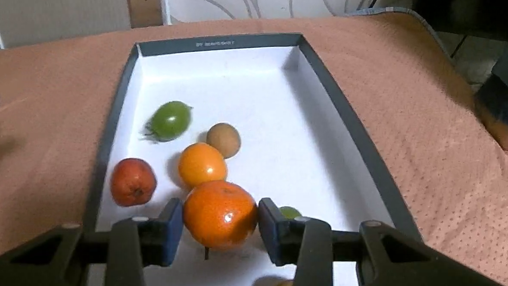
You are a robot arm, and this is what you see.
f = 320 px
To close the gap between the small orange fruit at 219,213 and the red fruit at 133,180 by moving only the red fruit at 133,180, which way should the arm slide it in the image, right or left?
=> right
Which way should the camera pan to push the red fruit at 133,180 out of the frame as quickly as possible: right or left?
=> right
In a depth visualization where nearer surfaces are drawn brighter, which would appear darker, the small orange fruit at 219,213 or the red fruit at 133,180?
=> the red fruit
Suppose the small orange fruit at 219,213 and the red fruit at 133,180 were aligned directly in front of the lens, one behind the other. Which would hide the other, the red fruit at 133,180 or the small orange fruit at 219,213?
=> the small orange fruit
